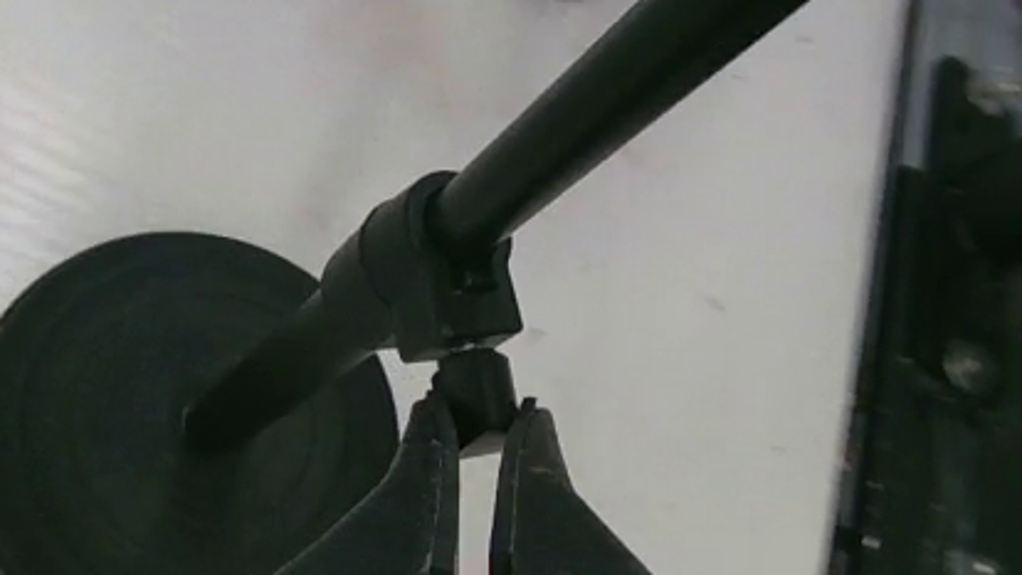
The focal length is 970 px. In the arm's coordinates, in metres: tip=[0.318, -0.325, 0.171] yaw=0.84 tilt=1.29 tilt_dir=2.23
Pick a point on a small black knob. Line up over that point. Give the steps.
Small black knob: pixel (475, 381)
Going straight down, the gripper lands at: (235, 531)
Error right in the picture ≈ -0.007 m (as if seen from straight overhead; perspective puts the point's pixel right of the landing spot)
Error up in the picture ≈ 0.006 m
Picture right, in the arm's axes = (cos(yaw), sin(yaw)) = (cos(0.84), sin(0.84)) = (0.667, 0.745)
Picture up, in the arm's axes = (-sin(yaw), cos(yaw)) = (-0.745, 0.667)
Move = error right × picture right + error up × picture up = -0.007 × (0.667, 0.745) + 0.006 × (-0.745, 0.667) = (-0.009, -0.001) m
Goal = tip + move = (0.318, -0.325) + (-0.009, -0.001) = (0.309, -0.326) m
Length of the move = √((-0.009)² + (-0.001)²) = 0.009 m
Lined up already (within 0.02 m)? 0.009 < 0.02, so yes
